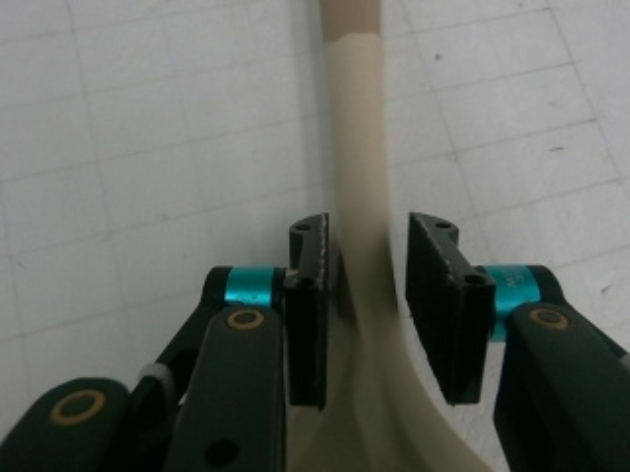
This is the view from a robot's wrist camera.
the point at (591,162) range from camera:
12.4cm
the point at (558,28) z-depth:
13.3cm
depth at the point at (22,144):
11.1cm
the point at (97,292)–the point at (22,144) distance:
4.4cm
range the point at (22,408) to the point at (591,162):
16.3cm
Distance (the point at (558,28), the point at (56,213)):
15.6cm
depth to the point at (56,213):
10.7cm
